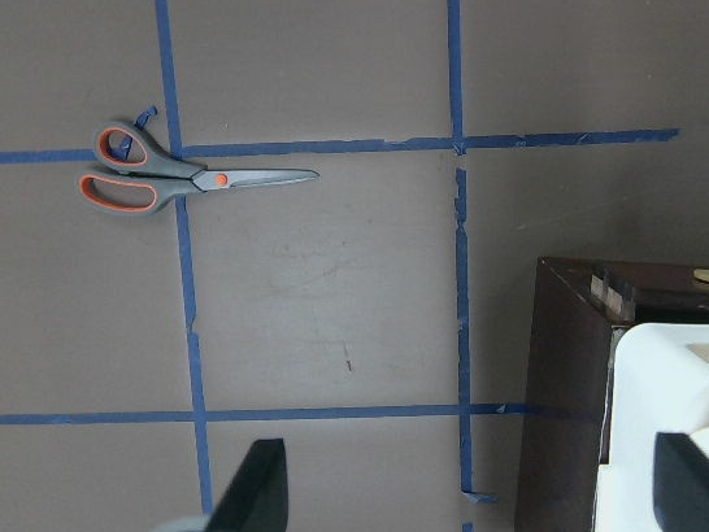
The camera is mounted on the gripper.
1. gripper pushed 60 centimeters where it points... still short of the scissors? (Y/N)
N.
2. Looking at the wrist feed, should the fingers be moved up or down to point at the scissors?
Up.
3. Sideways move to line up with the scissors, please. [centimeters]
25 centimeters to the left.
